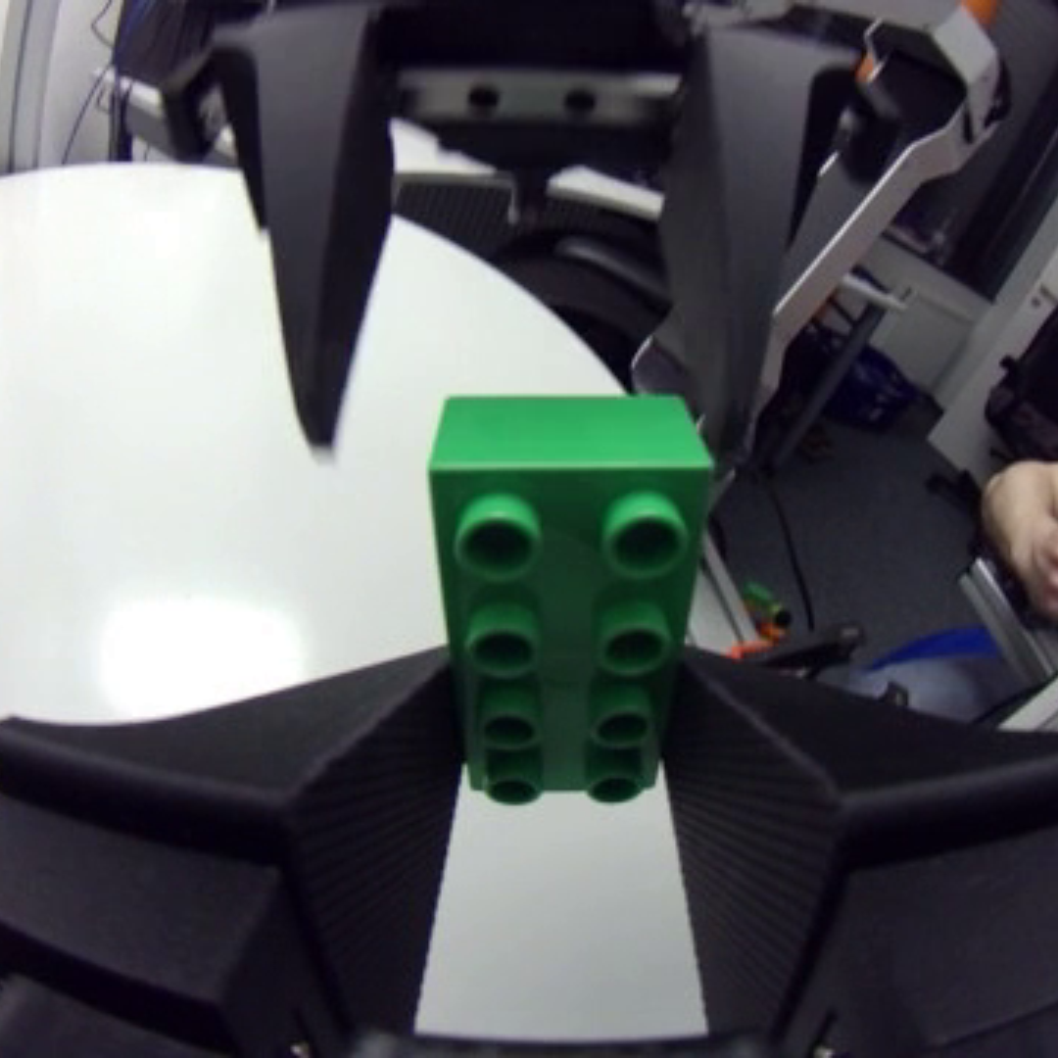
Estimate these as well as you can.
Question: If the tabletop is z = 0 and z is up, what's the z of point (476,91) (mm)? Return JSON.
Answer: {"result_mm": 294}

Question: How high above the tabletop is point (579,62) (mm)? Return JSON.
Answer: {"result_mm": 307}

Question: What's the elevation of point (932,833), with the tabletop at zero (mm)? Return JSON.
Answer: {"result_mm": 286}

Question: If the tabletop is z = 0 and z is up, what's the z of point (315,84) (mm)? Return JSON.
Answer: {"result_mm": 293}

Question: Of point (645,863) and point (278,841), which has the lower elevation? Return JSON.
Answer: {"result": "point (645,863)"}

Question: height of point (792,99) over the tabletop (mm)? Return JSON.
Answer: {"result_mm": 319}

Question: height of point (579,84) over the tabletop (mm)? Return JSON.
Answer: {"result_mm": 303}

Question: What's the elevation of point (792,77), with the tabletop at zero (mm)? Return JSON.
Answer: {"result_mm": 323}

